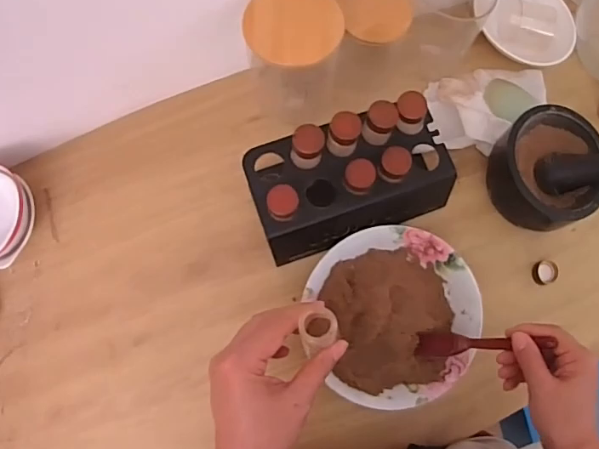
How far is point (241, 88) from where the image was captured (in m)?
0.624

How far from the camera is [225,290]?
1.920ft

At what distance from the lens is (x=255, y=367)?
37.2 cm

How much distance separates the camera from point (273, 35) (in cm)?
47.9

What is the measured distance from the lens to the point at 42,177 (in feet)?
2.010

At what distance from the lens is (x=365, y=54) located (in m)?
0.589

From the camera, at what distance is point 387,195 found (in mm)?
541

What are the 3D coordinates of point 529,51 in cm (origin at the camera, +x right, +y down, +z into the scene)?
(30.4, -22.8, 61.8)

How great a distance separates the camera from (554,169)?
54.2cm

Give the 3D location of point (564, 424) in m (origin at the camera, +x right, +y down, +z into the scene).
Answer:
(0.226, 0.175, 0.385)

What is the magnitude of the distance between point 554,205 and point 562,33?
240 millimetres

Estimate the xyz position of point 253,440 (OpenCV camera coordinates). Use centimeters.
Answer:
(-3.4, 15.8, 35.8)

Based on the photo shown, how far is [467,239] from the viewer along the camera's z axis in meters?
0.597
